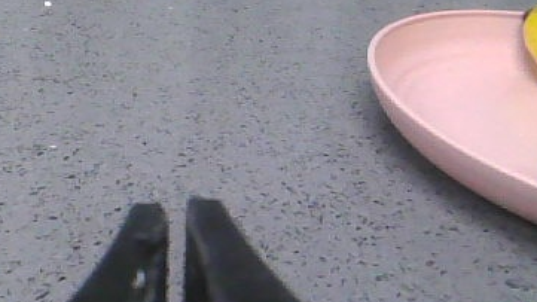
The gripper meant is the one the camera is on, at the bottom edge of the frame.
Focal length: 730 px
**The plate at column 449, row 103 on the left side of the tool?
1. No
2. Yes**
1

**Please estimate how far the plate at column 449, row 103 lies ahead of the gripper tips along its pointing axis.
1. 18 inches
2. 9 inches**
2

